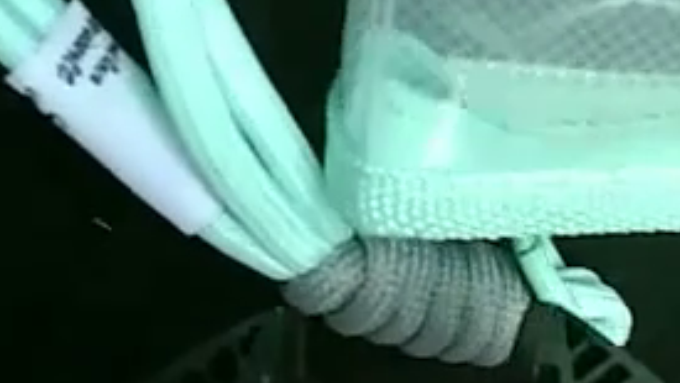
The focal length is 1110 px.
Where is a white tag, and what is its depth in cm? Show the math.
Position in the image: (82, 77)
Opposite edges: (43, 42), (204, 182)
Span in the image = sqrt((204 - 43)**2 + (182 - 42)**2) = 213 px
Physical span ~ 2.5 cm
Distance from the camera = focal length * physical span / span in the image = 1110 * 2.5 / 213 = 13.0 cm
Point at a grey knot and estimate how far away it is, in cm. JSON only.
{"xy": [451, 300], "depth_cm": 15.1}
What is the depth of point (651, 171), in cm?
14.0
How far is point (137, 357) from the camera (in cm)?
17.5
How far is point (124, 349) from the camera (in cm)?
17.4
